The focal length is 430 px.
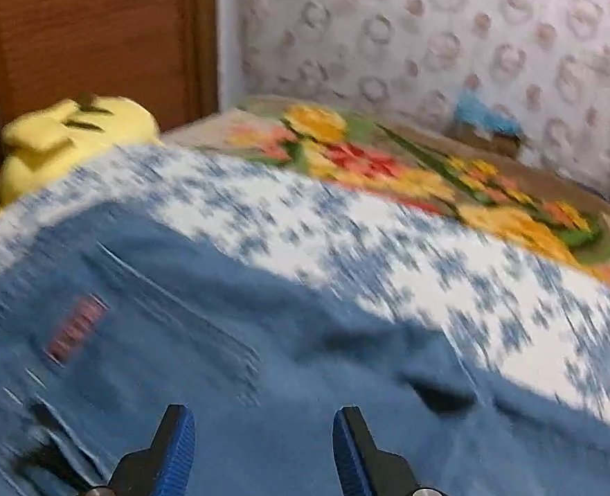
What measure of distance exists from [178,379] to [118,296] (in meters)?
0.074

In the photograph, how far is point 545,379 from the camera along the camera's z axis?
27.4 centimetres

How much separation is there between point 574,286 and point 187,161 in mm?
450

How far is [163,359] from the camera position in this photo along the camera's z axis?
228 millimetres

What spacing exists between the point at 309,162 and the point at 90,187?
0.725m

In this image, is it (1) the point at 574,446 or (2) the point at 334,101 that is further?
(2) the point at 334,101

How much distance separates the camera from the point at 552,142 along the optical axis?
1.770m

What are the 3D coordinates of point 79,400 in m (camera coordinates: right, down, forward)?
(-0.122, 0.080, 0.201)

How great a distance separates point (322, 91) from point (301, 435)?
215.7cm

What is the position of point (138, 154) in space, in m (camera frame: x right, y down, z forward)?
(-0.211, -0.127, 0.523)

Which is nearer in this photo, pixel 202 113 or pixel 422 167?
pixel 422 167

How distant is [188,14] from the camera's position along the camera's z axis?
1180 mm

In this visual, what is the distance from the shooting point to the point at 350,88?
208.8cm

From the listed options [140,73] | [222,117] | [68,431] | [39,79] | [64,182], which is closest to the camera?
[68,431]

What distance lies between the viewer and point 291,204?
430 mm

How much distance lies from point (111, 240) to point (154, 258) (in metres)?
0.042

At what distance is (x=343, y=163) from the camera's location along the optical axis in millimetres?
1134

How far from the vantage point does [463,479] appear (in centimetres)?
19.7

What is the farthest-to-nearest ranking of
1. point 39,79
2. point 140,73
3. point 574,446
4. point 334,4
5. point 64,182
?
1. point 334,4
2. point 140,73
3. point 39,79
4. point 64,182
5. point 574,446

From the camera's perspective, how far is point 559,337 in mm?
310

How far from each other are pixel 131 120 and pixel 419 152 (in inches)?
32.51

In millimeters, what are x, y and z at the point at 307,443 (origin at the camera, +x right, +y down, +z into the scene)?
(2, 96, 200)

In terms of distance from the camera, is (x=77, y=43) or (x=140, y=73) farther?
(x=140, y=73)
